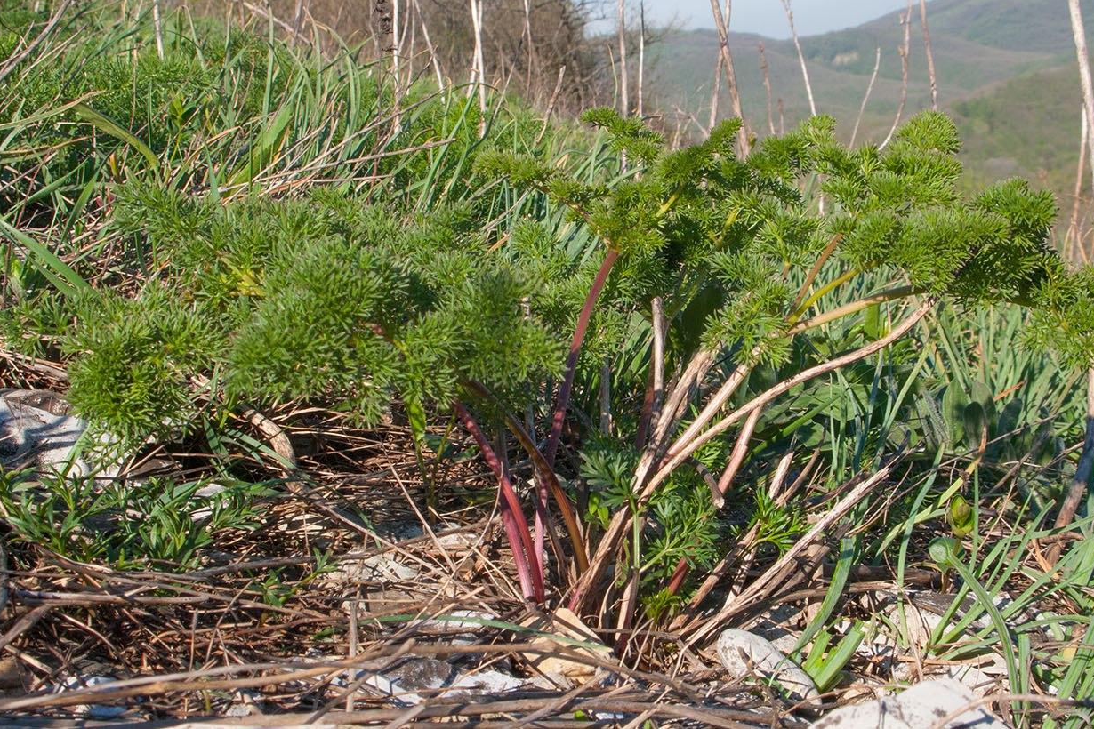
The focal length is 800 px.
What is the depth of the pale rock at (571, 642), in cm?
130.0
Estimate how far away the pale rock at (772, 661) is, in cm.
136.9
